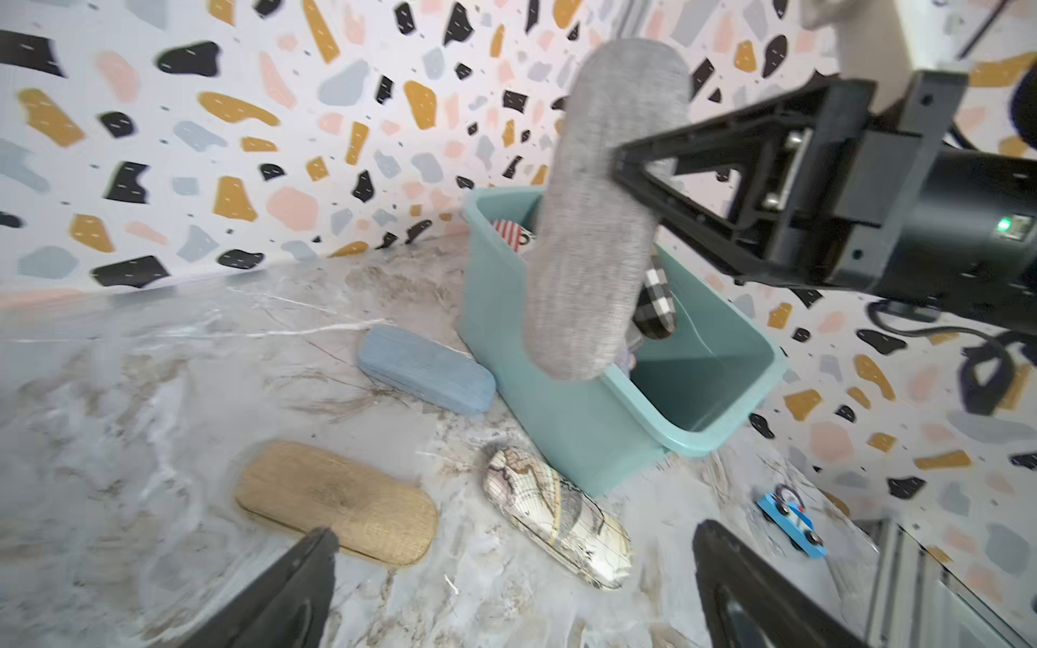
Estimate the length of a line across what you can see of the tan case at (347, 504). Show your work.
Actual span ≈ 15.7 cm
Edge pixels: (250, 465), (432, 538)
Span in pixels = sqrt((432 - 250)^2 + (538 - 465)^2) = 196 px
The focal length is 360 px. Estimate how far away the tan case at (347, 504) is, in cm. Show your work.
Depth = focal length * actual span / span in pixels = 360 * 15.7 / 196 = 28.8 cm
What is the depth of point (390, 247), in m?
0.592
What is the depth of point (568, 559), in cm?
33.1
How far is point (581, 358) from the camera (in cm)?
20.0
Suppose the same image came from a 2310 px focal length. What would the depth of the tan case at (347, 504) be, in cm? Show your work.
Depth = focal length * actual span / span in pixels = 2310 * 15.7 / 196 = 185.0 cm
